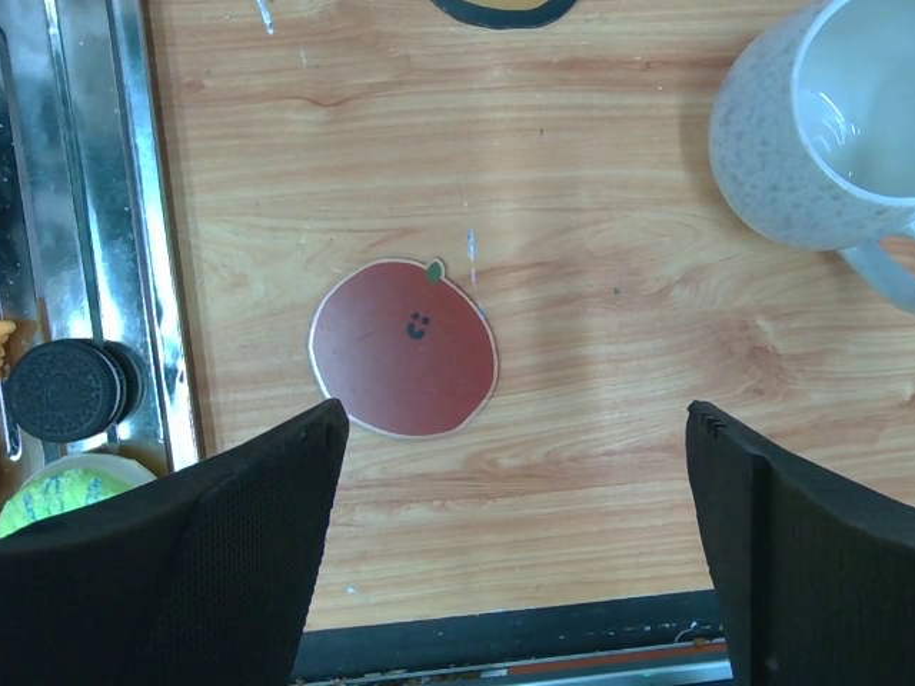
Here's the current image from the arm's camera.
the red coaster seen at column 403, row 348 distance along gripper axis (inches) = 4.0
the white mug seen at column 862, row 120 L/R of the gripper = right
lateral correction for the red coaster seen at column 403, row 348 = left
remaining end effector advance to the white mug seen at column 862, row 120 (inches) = 6.8
